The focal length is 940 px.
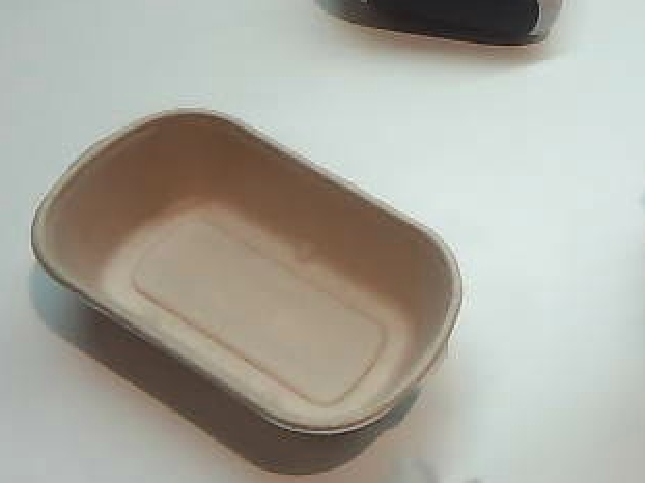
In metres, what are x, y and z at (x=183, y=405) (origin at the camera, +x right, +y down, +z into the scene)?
(-0.060, 0.072, 0.436)

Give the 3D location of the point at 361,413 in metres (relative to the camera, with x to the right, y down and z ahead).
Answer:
(0.016, 0.068, 0.377)

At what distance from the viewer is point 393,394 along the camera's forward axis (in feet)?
1.25

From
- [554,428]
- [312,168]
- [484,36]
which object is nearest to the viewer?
[554,428]

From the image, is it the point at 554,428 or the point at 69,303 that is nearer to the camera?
the point at 554,428

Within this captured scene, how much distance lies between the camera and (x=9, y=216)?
49.9cm

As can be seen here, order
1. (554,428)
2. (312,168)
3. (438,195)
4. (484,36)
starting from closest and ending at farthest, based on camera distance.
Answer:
(554,428)
(312,168)
(438,195)
(484,36)

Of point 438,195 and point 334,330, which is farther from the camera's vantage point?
point 438,195

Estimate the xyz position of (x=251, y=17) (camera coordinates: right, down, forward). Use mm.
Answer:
(-43, -137, 581)

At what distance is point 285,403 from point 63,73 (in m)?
0.24

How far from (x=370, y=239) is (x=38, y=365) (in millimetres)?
158

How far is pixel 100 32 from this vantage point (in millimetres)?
575

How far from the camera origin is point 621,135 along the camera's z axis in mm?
520

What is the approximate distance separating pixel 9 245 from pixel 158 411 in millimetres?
121

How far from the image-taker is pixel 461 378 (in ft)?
1.44

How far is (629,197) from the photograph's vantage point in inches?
19.45

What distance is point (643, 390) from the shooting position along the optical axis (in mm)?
430

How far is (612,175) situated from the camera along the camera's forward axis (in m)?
0.50

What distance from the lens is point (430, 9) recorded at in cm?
55.0

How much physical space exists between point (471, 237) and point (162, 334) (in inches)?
6.60

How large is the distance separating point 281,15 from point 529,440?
30.4cm

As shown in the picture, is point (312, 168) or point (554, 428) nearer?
point (554, 428)

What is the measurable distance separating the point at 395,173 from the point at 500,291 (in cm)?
9.1
